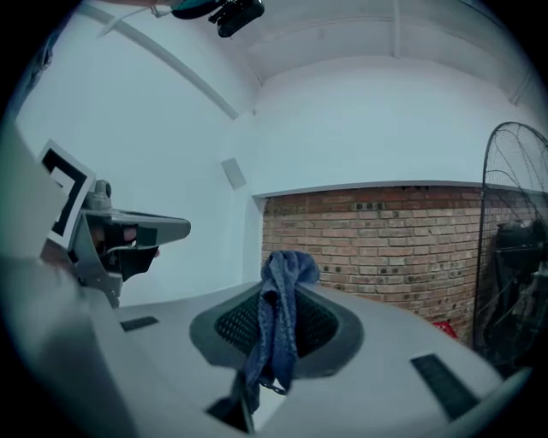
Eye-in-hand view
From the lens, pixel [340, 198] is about 84.0 cm away.
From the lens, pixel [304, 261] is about 11.5 cm away.
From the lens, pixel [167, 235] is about 13.0 cm away.
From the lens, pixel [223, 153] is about 89.2 cm away.
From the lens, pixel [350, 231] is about 78.0 cm away.
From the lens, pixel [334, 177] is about 72.6 cm away.
